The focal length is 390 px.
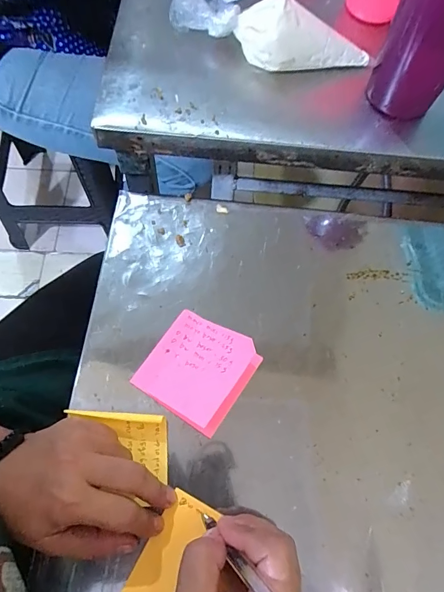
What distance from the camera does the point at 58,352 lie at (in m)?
0.444

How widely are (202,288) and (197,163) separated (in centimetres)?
38.0

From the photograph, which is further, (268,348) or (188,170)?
(188,170)

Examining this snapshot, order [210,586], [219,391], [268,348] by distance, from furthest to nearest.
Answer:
[268,348] → [219,391] → [210,586]

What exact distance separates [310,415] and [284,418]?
0.067 ft

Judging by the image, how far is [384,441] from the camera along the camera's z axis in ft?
0.941

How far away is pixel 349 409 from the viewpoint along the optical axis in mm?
296

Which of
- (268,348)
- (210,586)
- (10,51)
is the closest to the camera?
(210,586)

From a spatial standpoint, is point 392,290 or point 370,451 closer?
point 370,451

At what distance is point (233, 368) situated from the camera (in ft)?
0.924

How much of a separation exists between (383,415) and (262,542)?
5.62 inches

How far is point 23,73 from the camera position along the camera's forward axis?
1.986 feet

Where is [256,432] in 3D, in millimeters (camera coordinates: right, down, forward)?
(26, 105, 288)

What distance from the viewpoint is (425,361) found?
1.038 feet

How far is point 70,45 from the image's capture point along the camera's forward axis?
2.048 feet

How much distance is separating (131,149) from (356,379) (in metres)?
0.288

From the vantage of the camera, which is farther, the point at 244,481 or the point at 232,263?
the point at 232,263

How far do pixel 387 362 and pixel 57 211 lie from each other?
0.938 m

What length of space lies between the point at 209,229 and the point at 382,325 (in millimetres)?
173

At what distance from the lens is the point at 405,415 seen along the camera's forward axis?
0.297m

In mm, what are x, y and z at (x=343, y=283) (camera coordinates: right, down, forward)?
(106, -10, 344)

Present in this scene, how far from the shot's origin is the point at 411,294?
0.340m

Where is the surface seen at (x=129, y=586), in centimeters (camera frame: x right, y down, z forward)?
(-6.1, 19.4, 23.9)
